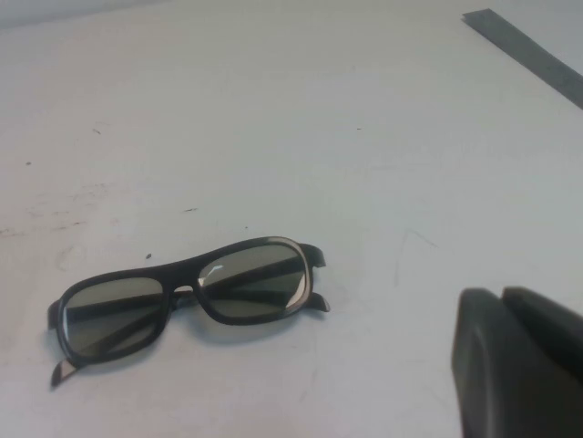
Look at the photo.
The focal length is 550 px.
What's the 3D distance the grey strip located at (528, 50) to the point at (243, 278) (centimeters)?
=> Around 35.2 cm.
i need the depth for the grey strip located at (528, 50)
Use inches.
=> About 19.3 in.
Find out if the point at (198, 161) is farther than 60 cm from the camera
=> No
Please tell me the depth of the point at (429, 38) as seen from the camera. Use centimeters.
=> The camera is 53.3 cm from the point at (429, 38).
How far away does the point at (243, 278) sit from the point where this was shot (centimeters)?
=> It's roughly 30.3 cm from the lens.
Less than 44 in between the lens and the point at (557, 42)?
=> Yes
